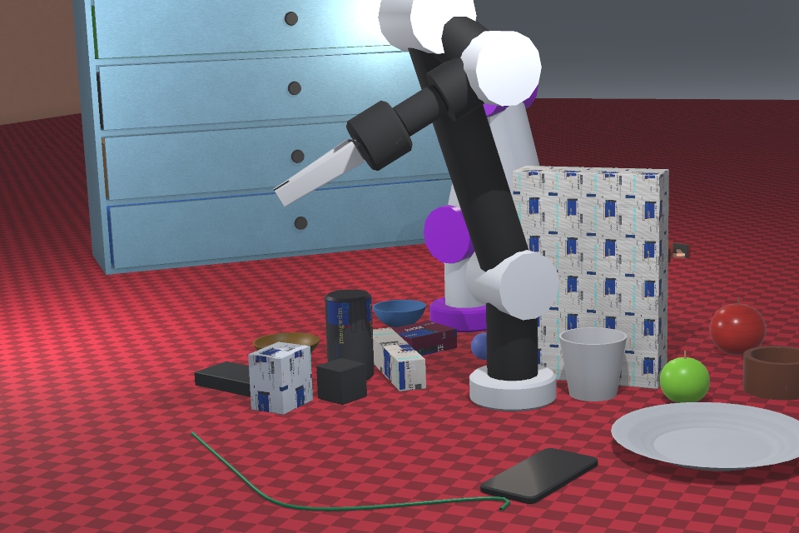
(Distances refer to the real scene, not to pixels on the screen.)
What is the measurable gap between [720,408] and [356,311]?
0.512 metres

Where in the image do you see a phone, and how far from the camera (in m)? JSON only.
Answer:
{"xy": [538, 475], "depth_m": 1.469}

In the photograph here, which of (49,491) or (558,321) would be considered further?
(558,321)

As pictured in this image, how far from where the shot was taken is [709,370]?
1.875 m

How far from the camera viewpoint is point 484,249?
1.698m

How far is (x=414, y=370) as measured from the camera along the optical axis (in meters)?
1.821

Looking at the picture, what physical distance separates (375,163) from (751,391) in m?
0.600

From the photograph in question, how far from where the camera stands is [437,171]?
2.839 meters

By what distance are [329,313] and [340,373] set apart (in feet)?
0.413

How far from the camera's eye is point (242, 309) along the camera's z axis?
2.327 m

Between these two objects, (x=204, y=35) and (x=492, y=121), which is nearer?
(x=492, y=121)

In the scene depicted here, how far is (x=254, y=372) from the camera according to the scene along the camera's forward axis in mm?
1748

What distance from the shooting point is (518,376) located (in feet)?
5.686

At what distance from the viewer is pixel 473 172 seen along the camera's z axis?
1657mm

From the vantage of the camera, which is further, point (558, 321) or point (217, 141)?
point (217, 141)

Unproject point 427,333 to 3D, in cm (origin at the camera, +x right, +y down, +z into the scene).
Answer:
(4.2, 10.1, 200.5)

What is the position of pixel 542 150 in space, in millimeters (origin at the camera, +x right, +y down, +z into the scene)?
(477, -388, 4428)

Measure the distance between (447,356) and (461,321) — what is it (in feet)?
0.465
